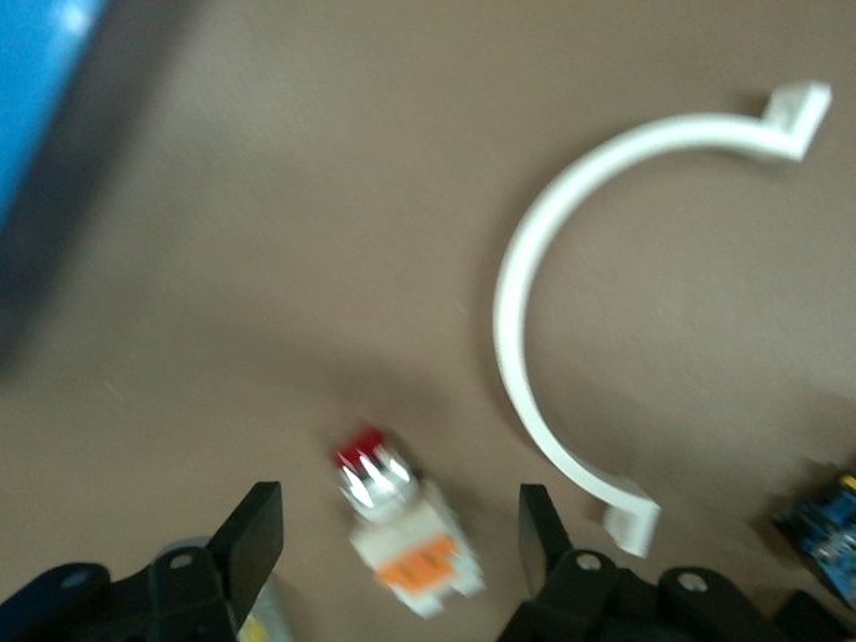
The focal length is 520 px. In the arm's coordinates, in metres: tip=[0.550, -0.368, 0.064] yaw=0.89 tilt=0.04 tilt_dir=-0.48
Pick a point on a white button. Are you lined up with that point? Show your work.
White button: pixel (401, 534)
Where the gripper would land: (406, 460)
Error right in the image ≈ -0.003 m
Error up in the image ≈ -0.027 m
Image right, in the arm's axes = (cos(yaw), sin(yaw)) = (cos(0.89), sin(0.89)) = (0.629, 0.777)
Image up, in the arm's axes = (-sin(yaw), cos(yaw)) = (-0.777, 0.629)
Move = error right * image right + error up * image up = -0.003 * (0.629, 0.777) + (-0.027) * (-0.777, 0.629) = (0.019, -0.019) m
Goal = tip + move = (0.550, -0.368) + (0.019, -0.019) = (0.569, -0.387) m
Distance to move = sqrt(0.019^2 + (-0.019)^2) = 0.027 m
Lined up (within 0.02 m)? 0.027 >= 0.02, so no
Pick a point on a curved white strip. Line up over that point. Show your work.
Curved white strip: pixel (510, 323)
Where the gripper would land: (406, 460)
Error right in the image ≈ 0.042 m
Error up in the image ≈ 0.057 m
Image right, in the arm's axes = (cos(yaw), sin(yaw)) = (cos(0.89), sin(0.89)) = (0.629, 0.777)
Image up, in the arm's axes = (-sin(yaw), cos(yaw)) = (-0.777, 0.629)
Move = error right * image right + error up * image up = 0.042 * (0.629, 0.777) + 0.057 * (-0.777, 0.629) = (-0.018, 0.068) m
Goal = tip + move = (0.550, -0.368) + (-0.018, 0.068) = (0.532, -0.300) m
Distance to move = sqrt((-0.018)^2 + 0.068^2) = 0.070 m
Lined up to begin with (within 0.02 m)? 0.070 >= 0.02, so no
